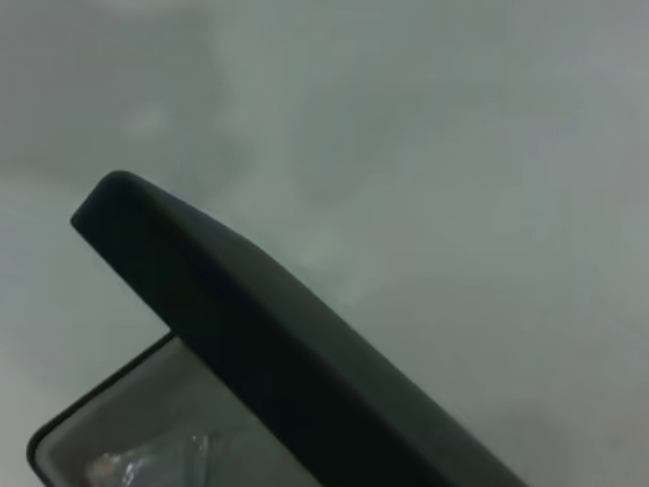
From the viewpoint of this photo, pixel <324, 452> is 19.2 cm away.
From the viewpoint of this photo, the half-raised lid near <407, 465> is 18.3 cm away.
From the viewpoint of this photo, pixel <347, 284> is 30.5 cm away.
